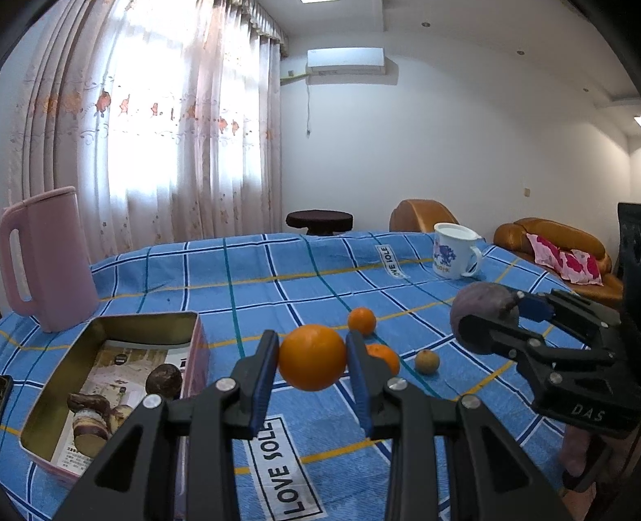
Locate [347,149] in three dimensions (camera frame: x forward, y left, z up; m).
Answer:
(2.409, -0.289, 1.156)

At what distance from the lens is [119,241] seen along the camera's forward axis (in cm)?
85.8

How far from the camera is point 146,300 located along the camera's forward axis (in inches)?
13.02

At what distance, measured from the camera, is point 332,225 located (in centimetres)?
215.3

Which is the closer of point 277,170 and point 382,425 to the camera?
point 382,425

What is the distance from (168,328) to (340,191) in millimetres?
2482

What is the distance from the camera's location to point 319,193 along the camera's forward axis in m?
2.60

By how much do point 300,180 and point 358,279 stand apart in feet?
7.68

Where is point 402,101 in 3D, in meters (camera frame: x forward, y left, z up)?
(2.124, -0.860, 1.670)

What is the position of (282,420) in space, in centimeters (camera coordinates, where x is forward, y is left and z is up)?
(16.9, 3.0, -12.8)

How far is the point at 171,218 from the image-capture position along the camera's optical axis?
1.21m

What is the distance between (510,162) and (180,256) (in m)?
3.09

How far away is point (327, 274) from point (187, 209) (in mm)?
1174

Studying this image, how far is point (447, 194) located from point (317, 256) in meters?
2.40

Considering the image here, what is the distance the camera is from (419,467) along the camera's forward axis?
41mm

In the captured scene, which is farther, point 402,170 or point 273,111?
point 402,170

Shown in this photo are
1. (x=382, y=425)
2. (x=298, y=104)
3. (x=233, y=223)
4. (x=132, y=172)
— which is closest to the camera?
(x=382, y=425)

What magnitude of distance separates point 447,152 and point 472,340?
8.811 ft

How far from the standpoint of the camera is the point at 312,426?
16.6 cm

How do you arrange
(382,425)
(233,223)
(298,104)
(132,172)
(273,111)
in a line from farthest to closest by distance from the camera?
(298,104) > (273,111) > (233,223) > (132,172) > (382,425)

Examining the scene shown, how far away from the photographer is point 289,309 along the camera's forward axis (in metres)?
0.34

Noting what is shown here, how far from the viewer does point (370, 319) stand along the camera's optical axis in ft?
0.93

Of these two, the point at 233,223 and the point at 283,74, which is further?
the point at 283,74
